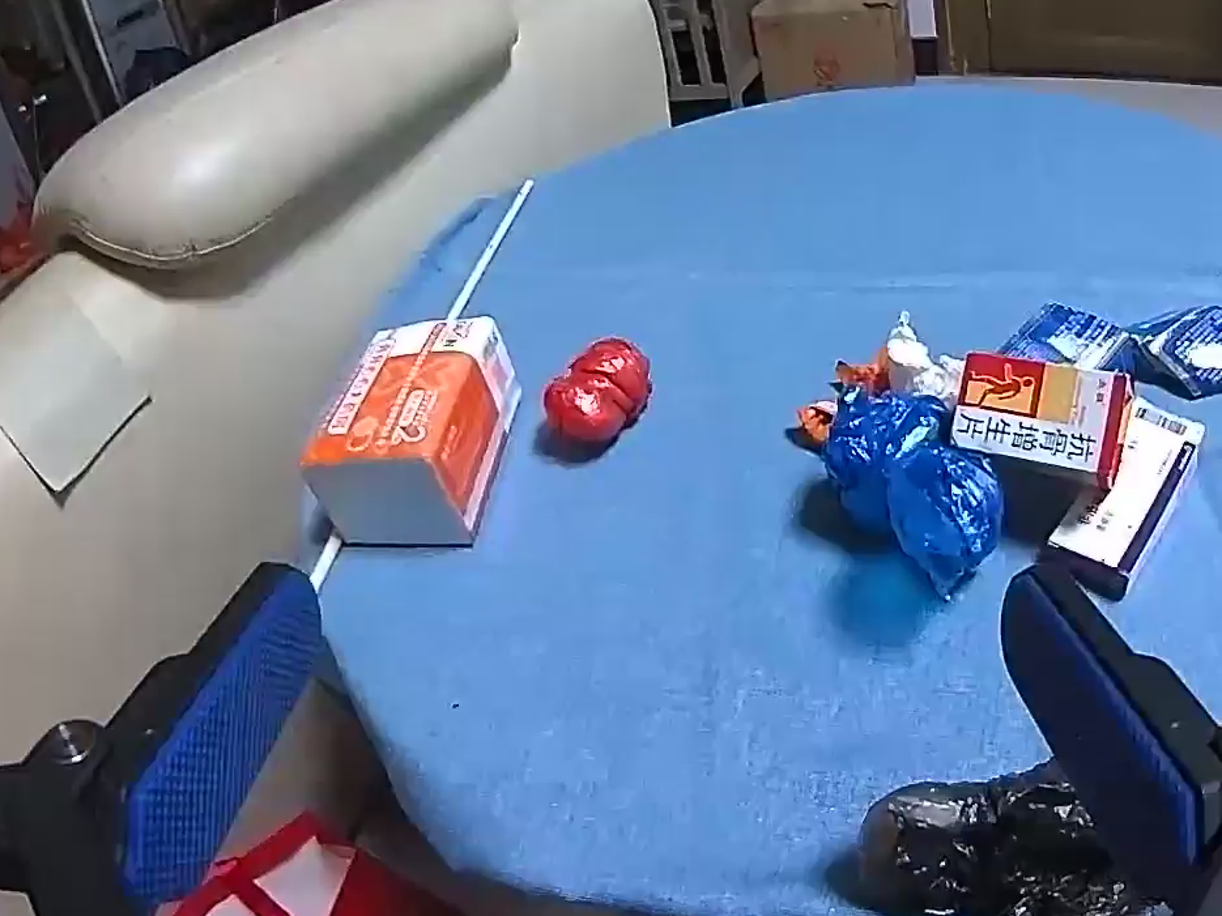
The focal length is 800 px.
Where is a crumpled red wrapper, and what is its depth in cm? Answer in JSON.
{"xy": [597, 395], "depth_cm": 46.7}
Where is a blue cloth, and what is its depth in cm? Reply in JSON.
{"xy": [658, 686], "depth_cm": 33.4}
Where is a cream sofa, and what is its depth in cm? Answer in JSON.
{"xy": [133, 281], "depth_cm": 50.1}
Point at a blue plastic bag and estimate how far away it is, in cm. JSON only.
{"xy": [912, 484], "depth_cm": 32.2}
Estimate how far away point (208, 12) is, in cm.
343.1
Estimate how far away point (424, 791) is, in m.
0.31
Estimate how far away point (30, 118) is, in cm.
320.6
